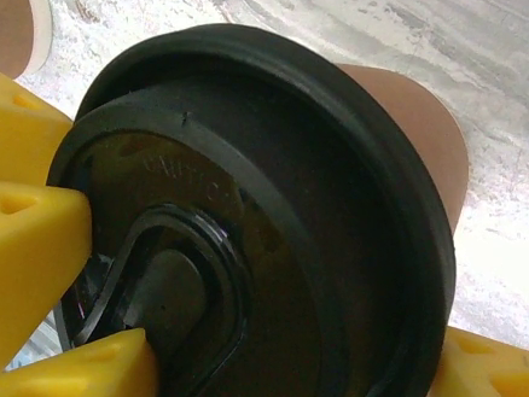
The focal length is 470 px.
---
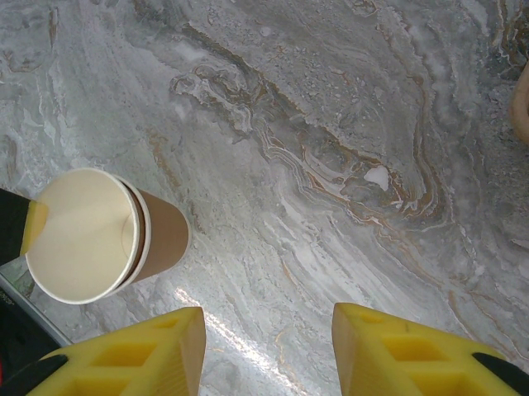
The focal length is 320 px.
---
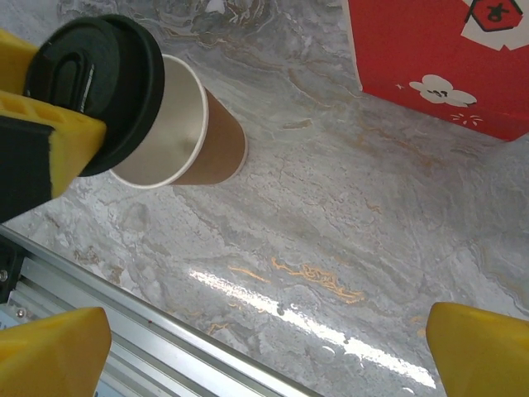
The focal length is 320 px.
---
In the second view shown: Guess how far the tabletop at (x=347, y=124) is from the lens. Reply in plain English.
The depth of the tabletop at (x=347, y=124) is 28.5 centimetres.

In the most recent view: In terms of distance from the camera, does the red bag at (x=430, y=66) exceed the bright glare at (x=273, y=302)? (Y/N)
N

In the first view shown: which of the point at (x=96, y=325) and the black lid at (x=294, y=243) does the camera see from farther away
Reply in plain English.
Between the point at (x=96, y=325) and the black lid at (x=294, y=243), the object deeper in the scene is the point at (x=96, y=325).

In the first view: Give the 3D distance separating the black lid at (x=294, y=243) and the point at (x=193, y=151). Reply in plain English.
The actual distance between the black lid at (x=294, y=243) and the point at (x=193, y=151) is close to 2.1 centimetres.

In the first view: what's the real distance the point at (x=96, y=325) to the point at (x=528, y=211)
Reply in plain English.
As the crow flies, the point at (x=96, y=325) to the point at (x=528, y=211) is 12.6 centimetres.

